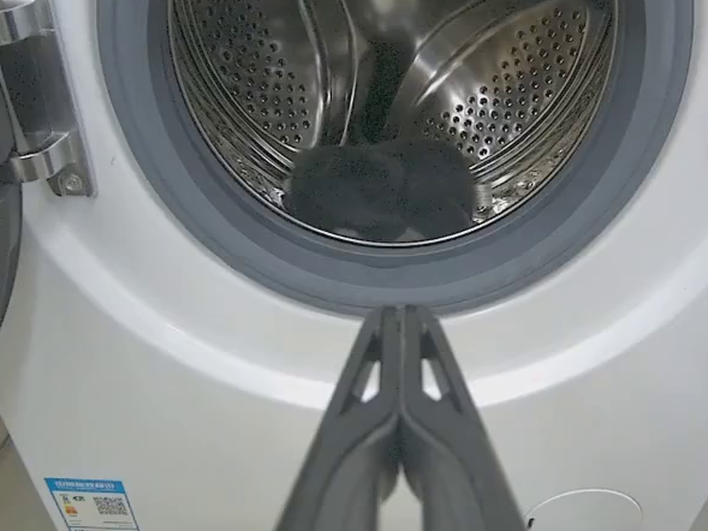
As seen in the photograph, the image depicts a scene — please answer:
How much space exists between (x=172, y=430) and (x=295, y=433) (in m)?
0.099

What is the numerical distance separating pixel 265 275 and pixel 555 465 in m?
0.293

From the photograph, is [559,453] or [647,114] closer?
[647,114]

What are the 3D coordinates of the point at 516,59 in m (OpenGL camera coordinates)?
(0.188, 0.240, -0.678)

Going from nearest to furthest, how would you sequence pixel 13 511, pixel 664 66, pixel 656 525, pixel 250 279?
pixel 664 66, pixel 250 279, pixel 656 525, pixel 13 511

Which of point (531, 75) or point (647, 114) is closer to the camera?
point (647, 114)

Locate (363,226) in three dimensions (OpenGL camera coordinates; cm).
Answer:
(0.8, 3.4, -54.0)

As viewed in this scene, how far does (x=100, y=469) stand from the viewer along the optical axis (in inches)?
20.40

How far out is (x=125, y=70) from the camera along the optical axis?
14.05 inches

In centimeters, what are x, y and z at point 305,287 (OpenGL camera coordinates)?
(-3.5, -1.7, -42.9)

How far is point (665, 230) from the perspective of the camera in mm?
382

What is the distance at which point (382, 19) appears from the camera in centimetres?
67.1

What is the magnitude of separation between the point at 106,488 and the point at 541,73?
2.049ft

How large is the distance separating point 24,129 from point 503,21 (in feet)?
1.656

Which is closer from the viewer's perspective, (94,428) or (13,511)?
(94,428)

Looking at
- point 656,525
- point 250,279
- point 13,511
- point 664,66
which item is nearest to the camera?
point 664,66

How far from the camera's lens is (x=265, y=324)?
1.473ft

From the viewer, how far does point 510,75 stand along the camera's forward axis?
68.6cm

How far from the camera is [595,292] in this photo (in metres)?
0.412

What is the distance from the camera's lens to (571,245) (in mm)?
393

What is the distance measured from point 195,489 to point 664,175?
457 mm

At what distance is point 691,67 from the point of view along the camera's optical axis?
332 mm

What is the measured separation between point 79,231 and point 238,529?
0.317m
